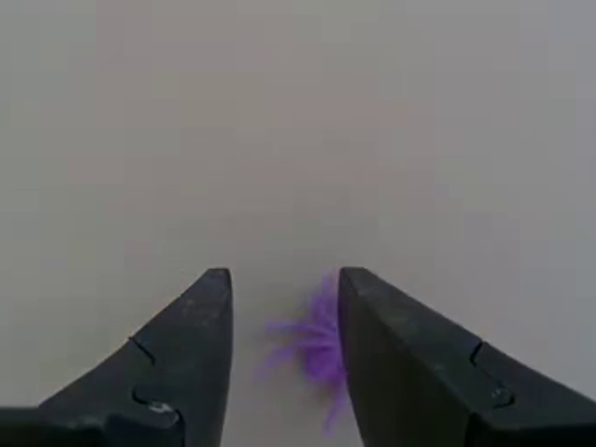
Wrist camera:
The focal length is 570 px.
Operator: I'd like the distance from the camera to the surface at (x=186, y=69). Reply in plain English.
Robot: The surface at (x=186, y=69) has a depth from the camera of 12.4 cm.
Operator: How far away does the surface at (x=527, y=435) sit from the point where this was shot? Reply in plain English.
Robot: The camera sees the surface at (x=527, y=435) at a depth of 5.3 cm.
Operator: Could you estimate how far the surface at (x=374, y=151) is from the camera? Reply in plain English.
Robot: In this image, the depth of the surface at (x=374, y=151) is roughly 12.9 cm.
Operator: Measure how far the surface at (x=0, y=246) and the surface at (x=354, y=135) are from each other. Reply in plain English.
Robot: The distance from the surface at (x=0, y=246) to the surface at (x=354, y=135) is 8.0 cm.
